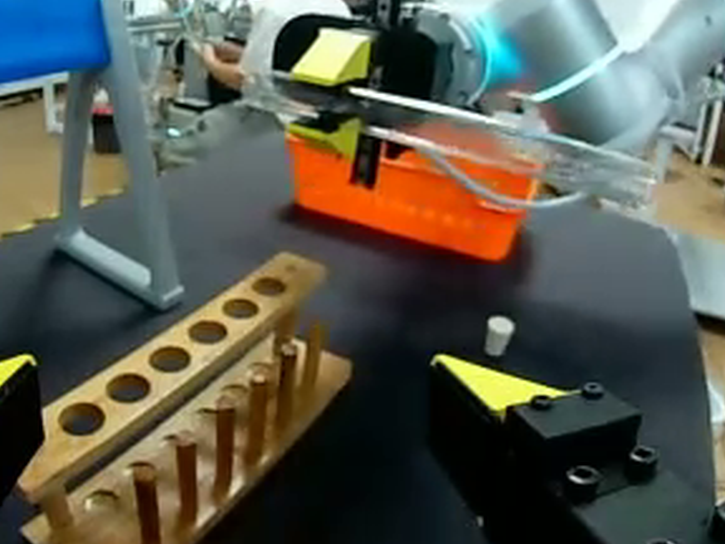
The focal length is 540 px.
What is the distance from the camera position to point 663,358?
1.466 feet

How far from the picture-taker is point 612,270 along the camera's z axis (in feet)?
1.937

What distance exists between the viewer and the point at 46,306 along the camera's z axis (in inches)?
15.91

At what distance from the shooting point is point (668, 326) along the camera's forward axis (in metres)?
0.496

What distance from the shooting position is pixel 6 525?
227 mm

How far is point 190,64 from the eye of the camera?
2.773 metres

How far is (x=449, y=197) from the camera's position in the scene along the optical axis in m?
0.558

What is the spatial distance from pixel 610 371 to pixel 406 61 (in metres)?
0.313

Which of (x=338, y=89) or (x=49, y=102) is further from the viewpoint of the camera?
(x=49, y=102)

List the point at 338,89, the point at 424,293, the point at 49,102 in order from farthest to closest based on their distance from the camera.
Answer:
the point at 49,102
the point at 424,293
the point at 338,89

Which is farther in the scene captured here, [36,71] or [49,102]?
[49,102]

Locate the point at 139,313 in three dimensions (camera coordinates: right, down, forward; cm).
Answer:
(-18.4, 3.9, 42.2)

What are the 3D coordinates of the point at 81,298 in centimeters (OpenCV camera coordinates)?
(-24.1, 3.0, 42.3)

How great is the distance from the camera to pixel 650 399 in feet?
1.311

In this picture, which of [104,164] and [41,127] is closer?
[104,164]

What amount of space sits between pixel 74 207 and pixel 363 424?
345 mm

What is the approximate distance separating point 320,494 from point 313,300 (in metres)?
0.209

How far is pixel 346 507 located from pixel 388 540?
3.3 centimetres

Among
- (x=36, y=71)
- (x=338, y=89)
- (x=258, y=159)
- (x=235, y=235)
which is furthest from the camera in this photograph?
(x=258, y=159)

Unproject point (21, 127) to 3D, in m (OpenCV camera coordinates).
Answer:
(-2.397, -0.975, 3.126)

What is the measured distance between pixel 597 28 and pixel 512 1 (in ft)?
0.271

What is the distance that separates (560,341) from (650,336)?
0.363 ft

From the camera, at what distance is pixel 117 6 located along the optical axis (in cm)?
34.1
